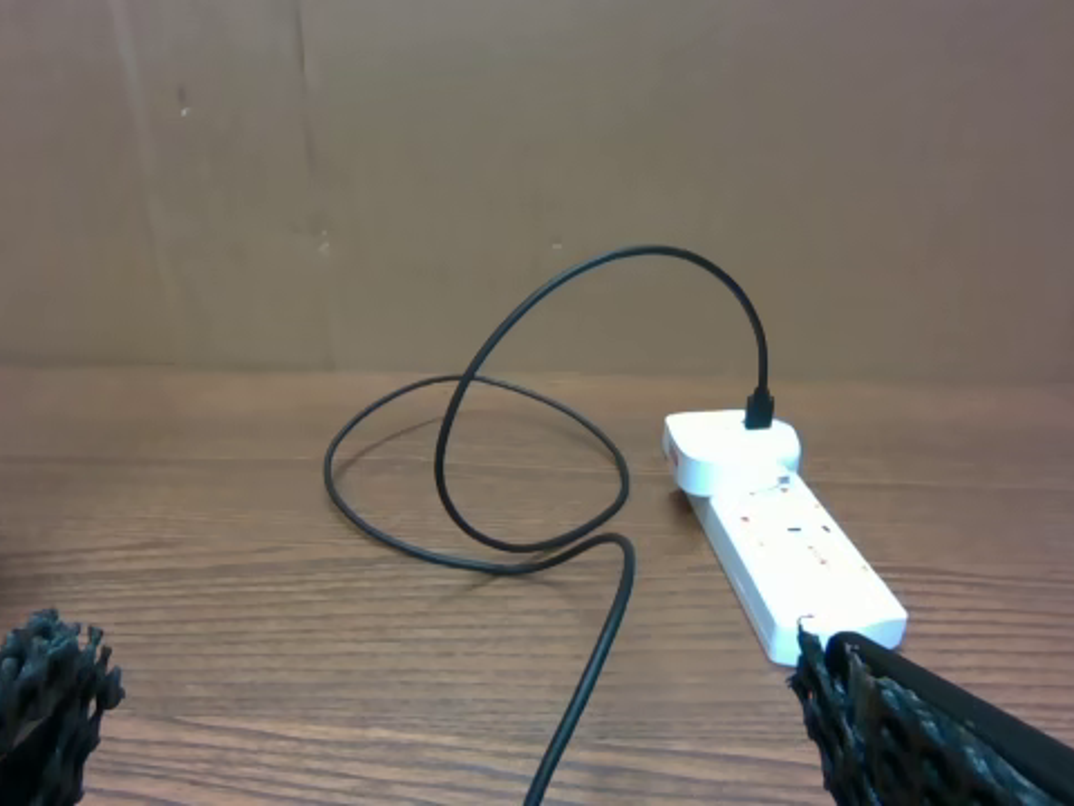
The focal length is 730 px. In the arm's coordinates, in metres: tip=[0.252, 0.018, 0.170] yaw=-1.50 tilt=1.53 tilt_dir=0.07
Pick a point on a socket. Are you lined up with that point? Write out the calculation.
Socket: at (786, 538)
Spot straight below the gripper: below the image
Error right in the image ≈ 0.160 m
Error up in the image ≈ 0.230 m
Image right, in the arm's axes = (cos(yaw), sin(yaw)) = (cos(-1.50), sin(-1.50)) = (0.071, -0.997)
Image up, in the arm's axes = (-sin(yaw), cos(yaw)) = (0.997, 0.071)
Move = error right · image right + error up · image up = 0.160 · (0.071, -0.997) + 0.230 · (0.997, 0.071) = (0.241, -0.143) m
Goal = tip + move = (0.252, 0.018) + (0.241, -0.143) = (0.493, -0.125) m
Length of the move = √(0.241² + (-0.143)²) = 0.280 m
Lined up (within 0.02 m)? 0.280 ≥ 0.02, so no
